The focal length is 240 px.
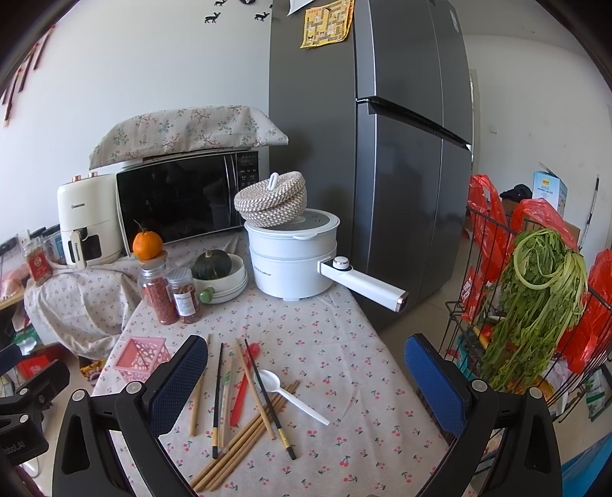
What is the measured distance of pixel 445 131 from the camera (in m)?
0.70

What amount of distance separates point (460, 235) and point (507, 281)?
1066mm

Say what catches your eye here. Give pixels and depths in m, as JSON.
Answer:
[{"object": "tall grey fridge", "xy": [382, 152], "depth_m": 0.538}, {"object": "electric pot", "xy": [293, 264], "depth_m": 0.520}, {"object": "crossed chopsticks", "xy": [257, 392], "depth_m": 0.343}]

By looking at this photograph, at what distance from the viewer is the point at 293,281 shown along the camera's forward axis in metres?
0.54

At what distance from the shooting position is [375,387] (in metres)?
0.34

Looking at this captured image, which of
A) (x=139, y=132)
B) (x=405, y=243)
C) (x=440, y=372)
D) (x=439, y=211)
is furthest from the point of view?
(x=439, y=211)

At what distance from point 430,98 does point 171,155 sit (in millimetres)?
850

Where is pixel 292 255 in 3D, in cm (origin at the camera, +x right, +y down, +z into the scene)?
(-3.3, -3.0, 51.0)

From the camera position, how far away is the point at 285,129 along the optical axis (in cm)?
81.3

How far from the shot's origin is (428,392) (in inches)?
3.12

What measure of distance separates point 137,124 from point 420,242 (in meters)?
1.00

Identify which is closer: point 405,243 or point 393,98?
point 393,98

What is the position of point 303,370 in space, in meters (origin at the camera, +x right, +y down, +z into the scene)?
(-0.007, 0.178, 0.389)

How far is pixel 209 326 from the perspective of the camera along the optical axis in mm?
483

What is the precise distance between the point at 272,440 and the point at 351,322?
0.31 metres

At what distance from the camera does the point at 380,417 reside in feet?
0.95

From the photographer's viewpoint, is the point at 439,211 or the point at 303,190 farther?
the point at 439,211

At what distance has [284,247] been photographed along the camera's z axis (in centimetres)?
50.0
